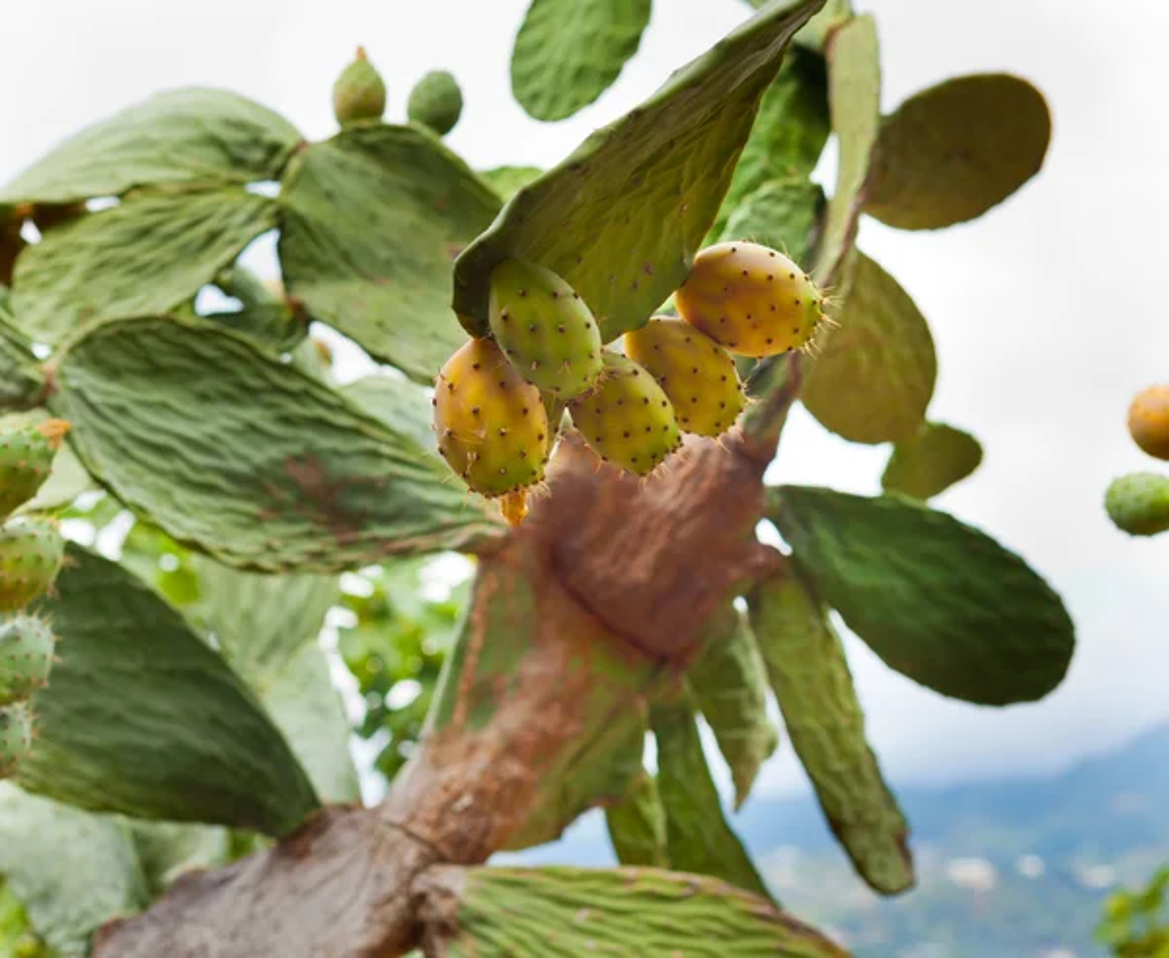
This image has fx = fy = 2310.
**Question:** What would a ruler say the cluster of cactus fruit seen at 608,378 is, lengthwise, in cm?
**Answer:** 16.9 cm

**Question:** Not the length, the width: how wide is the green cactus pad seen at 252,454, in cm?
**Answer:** 12.3 cm

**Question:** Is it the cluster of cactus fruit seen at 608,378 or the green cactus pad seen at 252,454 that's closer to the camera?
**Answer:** the cluster of cactus fruit

